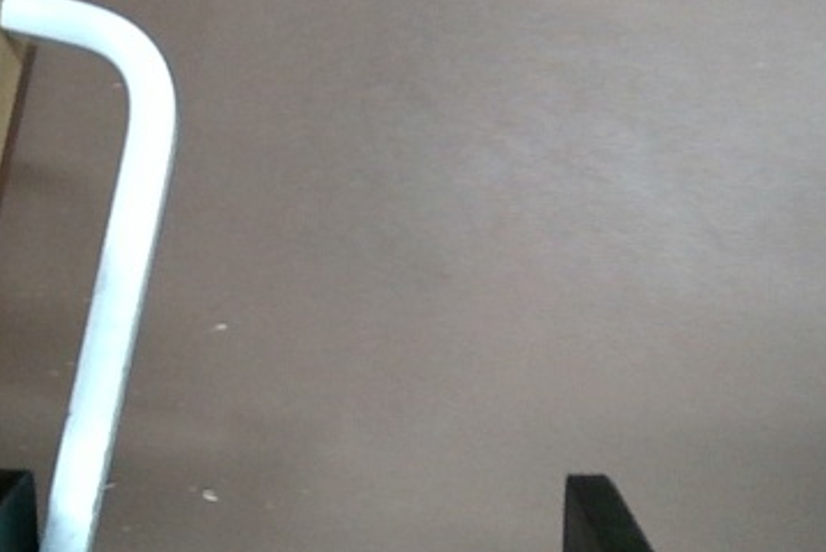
wrist frame vert delta from the gripper's centerline to the handle at <111, 315> (mm) = up: 43
sideways offset of the handle at <111, 315> from fingertips (mm) = left: 29
camera range to the handle at <111, 315> (mm) = 144
